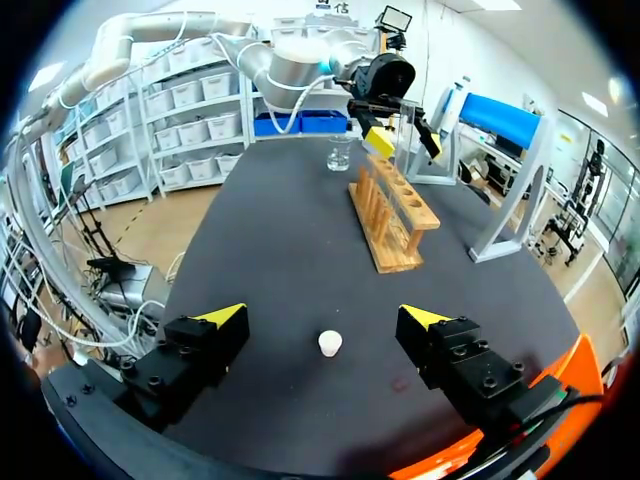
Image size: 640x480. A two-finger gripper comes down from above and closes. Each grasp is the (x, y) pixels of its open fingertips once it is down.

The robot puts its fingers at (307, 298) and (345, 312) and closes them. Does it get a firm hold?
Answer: No

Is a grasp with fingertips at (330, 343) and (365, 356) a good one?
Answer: No

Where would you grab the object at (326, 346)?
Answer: [[309, 345], [350, 347]]

